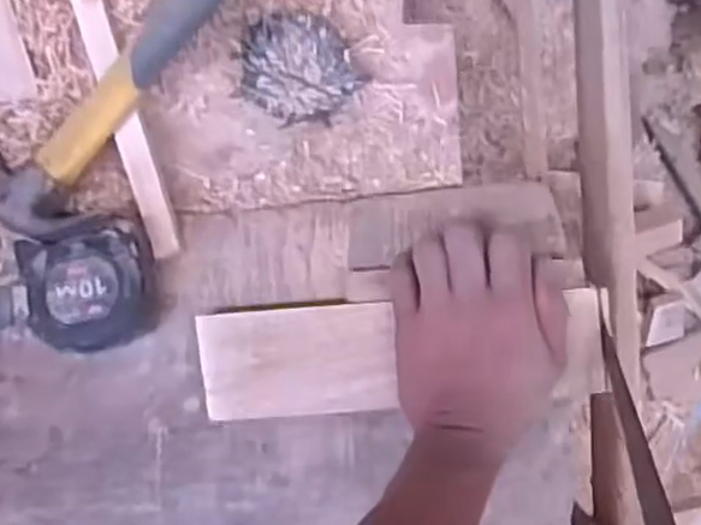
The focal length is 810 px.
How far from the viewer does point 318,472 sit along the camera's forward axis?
0.563 metres

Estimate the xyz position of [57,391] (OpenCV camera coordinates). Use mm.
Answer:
(-201, 92, 585)

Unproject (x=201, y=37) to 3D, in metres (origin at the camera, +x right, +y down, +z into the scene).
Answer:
(-0.105, -0.163, 0.618)

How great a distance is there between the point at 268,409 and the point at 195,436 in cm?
6.4

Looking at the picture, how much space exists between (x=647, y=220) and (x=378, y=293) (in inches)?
22.91

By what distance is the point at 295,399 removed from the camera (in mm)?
546

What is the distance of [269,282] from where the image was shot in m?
0.581

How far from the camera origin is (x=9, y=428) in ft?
1.938

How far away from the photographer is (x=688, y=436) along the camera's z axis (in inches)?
44.08

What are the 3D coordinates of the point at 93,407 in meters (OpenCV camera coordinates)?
(-0.176, 0.103, 0.580)

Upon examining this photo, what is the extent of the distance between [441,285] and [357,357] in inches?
3.19

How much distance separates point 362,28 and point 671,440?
80.7cm

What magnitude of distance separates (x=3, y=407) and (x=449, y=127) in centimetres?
37.7

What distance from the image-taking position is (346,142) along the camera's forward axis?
0.609 metres

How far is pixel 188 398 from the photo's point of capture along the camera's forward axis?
57.8 centimetres

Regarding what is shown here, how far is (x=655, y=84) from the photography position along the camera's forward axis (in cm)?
115.0

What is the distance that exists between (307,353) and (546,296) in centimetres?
16.5

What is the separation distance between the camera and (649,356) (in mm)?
1062
